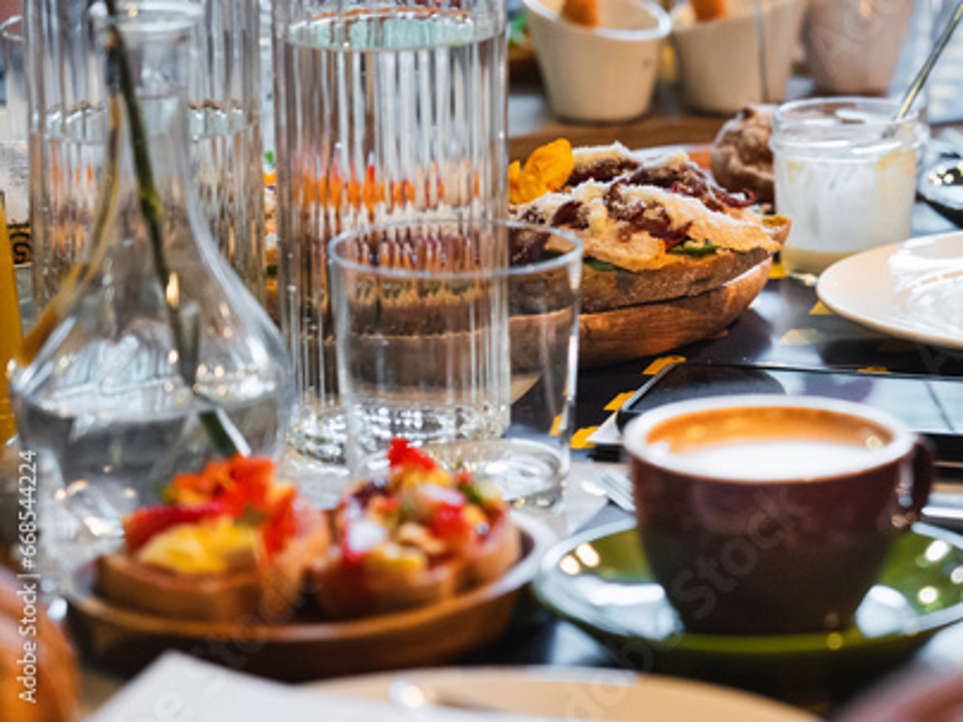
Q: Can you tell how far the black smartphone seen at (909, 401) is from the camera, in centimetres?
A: 98.2
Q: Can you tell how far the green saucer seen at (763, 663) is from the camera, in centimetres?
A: 75.8
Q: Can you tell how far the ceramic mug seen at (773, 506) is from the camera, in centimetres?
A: 76.6
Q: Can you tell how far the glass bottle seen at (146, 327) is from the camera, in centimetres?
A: 84.5
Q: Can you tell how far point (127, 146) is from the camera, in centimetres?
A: 83.3
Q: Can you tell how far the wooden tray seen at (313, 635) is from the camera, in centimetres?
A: 75.1
